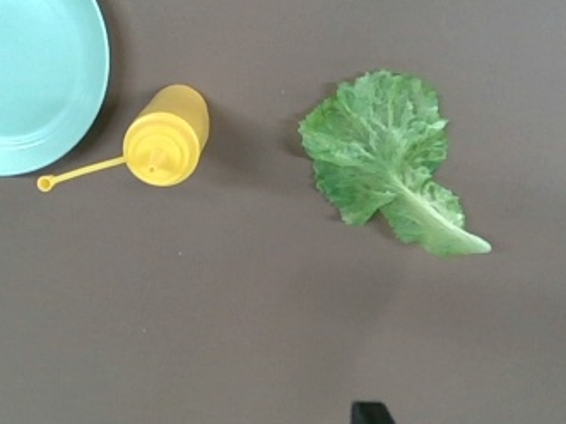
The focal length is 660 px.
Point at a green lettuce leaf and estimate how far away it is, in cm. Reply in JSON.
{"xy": [375, 142], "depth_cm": 52.0}
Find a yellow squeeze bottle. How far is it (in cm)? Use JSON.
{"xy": [165, 139], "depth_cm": 40.4}
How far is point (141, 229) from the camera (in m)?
0.577
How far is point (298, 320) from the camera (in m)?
0.585
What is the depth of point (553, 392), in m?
0.581
